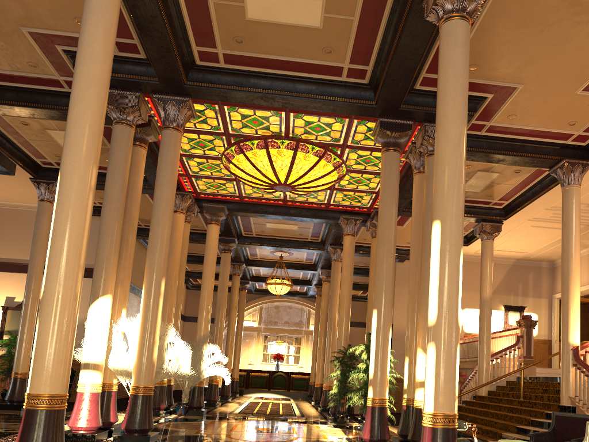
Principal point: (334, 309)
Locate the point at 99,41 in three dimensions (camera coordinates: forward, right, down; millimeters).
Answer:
(5242, -2494, -2818)

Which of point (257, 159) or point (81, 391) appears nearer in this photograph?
point (81, 391)

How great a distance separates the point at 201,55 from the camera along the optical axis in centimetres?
801

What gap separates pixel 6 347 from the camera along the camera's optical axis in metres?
15.9

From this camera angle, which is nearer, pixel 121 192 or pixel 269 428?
pixel 121 192

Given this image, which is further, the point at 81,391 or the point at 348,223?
the point at 348,223

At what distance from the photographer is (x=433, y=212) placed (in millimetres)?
5523

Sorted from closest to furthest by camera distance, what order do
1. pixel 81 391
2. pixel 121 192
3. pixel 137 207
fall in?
pixel 81 391 < pixel 121 192 < pixel 137 207

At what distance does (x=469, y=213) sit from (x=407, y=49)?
7592 millimetres

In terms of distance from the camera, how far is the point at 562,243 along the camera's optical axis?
1030 centimetres

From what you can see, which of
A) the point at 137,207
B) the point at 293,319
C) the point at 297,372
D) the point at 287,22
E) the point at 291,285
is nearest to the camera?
the point at 287,22

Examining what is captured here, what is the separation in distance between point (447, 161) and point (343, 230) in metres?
9.41

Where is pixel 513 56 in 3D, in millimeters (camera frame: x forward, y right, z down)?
(7608, 2685, -3863)

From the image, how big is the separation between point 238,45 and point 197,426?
7.52 meters

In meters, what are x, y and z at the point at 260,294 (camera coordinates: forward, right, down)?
(30.03, -4.43, -0.95)

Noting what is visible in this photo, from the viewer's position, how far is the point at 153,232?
8.45 m

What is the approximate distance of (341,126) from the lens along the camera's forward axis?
32.7ft

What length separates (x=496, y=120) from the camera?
9.48 m

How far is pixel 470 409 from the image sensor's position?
42.0ft

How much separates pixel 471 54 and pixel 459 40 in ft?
7.36

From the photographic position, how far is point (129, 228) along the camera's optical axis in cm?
924

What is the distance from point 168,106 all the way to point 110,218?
218cm

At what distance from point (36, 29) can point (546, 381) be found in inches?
499
